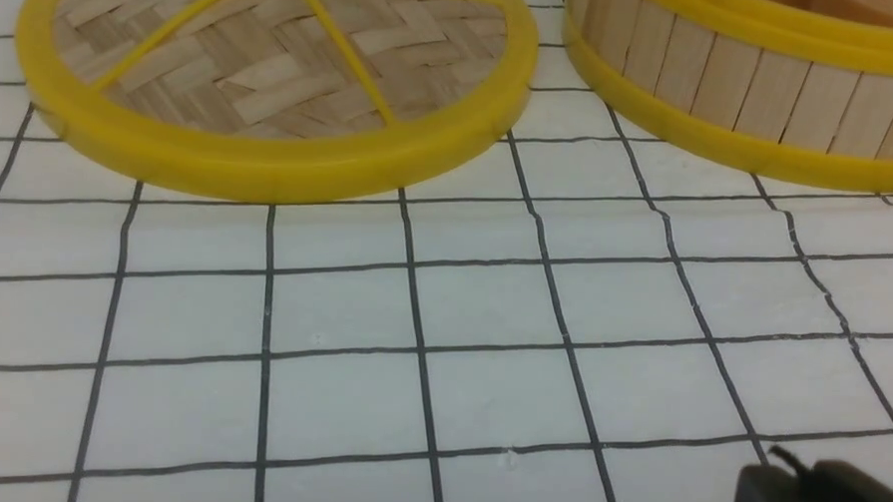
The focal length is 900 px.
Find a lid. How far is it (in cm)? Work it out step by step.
Pixel: (278, 39)
Edges: (25, 67), (532, 67)
Size in the image = 532 - 25 = 507 px
Real size ~ 20.2 cm
Distance from the camera = focal length * real size / size in the image = 900 * 20.2 / 507 = 35.9 cm
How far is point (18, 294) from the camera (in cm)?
28.7
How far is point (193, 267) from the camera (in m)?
0.302
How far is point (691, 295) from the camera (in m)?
0.311
